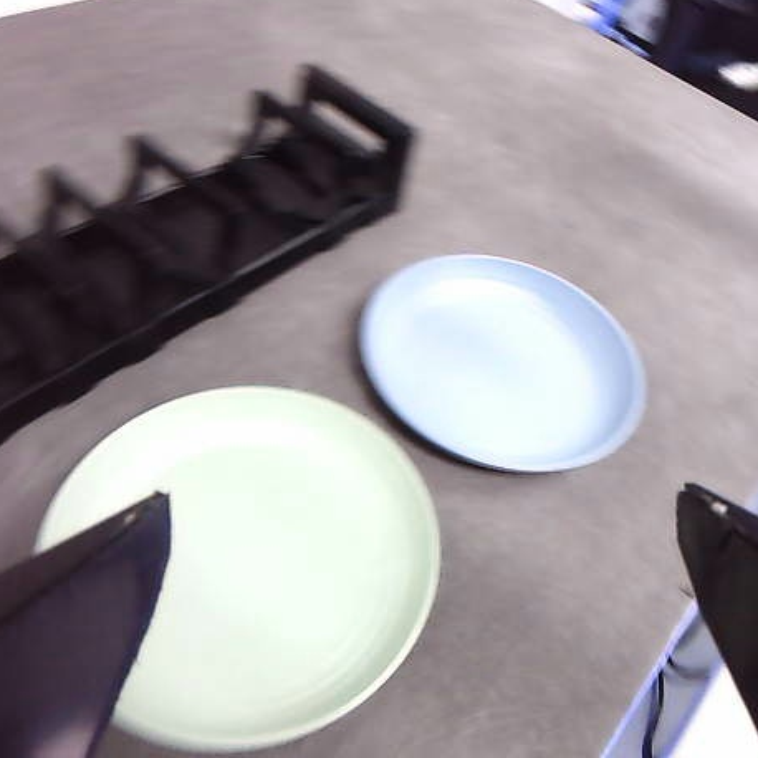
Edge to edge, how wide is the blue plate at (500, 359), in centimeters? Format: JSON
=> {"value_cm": 21.0}
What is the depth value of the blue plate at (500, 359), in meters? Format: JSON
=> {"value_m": 0.550}
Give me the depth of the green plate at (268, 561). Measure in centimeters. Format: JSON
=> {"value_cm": 40.9}
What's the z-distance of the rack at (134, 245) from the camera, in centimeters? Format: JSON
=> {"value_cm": 44.8}
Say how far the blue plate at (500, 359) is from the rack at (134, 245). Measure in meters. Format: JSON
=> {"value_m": 0.258}
